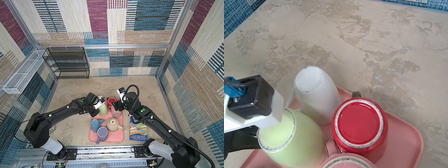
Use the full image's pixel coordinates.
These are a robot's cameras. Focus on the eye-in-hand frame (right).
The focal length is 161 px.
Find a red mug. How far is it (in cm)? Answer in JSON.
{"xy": [359, 124], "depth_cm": 23.3}
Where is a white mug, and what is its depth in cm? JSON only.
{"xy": [313, 97], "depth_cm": 26.3}
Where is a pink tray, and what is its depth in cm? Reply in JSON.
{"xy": [408, 146], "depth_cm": 27.9}
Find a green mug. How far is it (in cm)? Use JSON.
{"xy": [295, 146], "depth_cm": 21.5}
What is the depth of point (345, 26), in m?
0.475
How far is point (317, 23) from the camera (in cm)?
51.2
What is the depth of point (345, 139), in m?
0.225
